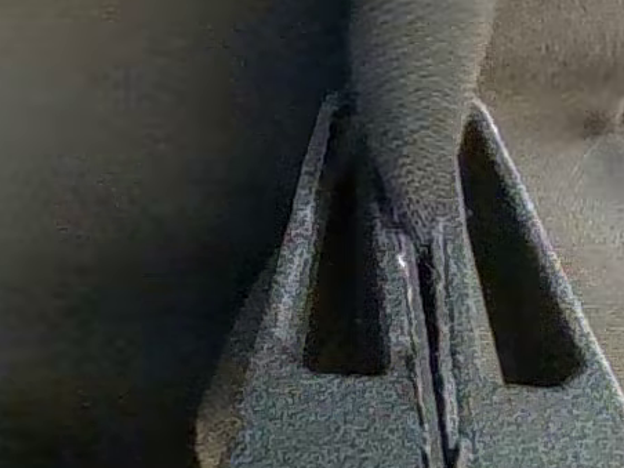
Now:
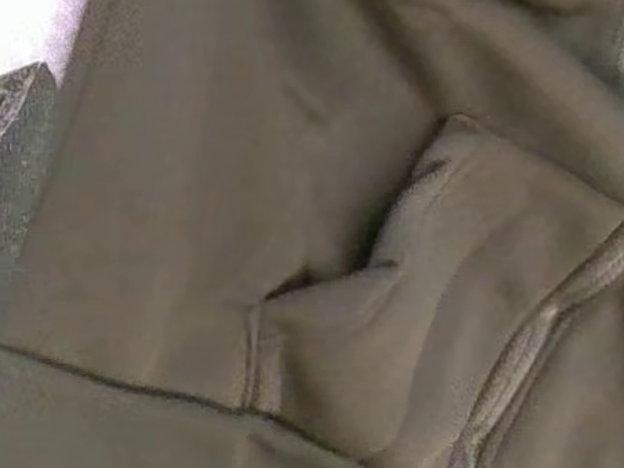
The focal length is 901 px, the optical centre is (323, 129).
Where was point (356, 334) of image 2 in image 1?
out of view
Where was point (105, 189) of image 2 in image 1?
out of view
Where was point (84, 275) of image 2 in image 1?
out of view
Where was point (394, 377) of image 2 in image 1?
out of view
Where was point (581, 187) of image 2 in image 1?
out of view
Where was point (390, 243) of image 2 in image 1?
out of view
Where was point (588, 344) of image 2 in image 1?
out of view
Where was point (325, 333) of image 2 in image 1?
out of view
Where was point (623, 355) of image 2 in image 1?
out of view
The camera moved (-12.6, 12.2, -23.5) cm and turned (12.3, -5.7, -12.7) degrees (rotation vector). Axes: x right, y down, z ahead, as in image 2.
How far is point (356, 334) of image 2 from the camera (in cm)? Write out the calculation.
In image 1: out of view, so can't triangulate
Depth by eye: about 34.7 cm
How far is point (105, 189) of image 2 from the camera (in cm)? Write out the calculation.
In image 1: out of view, so can't triangulate
Depth by eye: about 31.0 cm
